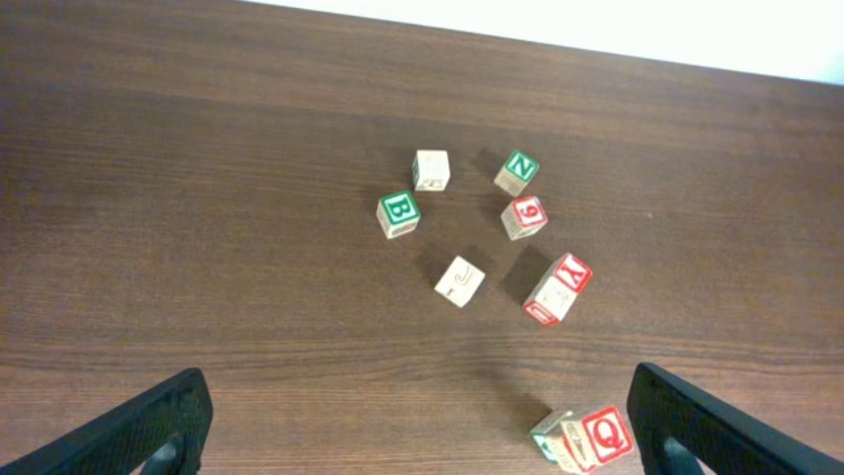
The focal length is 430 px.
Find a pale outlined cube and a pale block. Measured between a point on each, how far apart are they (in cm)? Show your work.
Pale outlined cube: pixel (397, 211), depth ≈ 39.5 cm
Pale block: pixel (458, 284), depth ≈ 37.8 cm
Offset in the image plane ≈ 8.5 cm
Depth offset = 39.5 − 37.8 = 1.7 cm
Straight-line distance = √(offset in the image plane² + depth offset²) = √(8.5² + 1.7²) = 8.7 cm
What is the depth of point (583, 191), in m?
0.49
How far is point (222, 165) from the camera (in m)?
0.41
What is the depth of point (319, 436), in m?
0.34
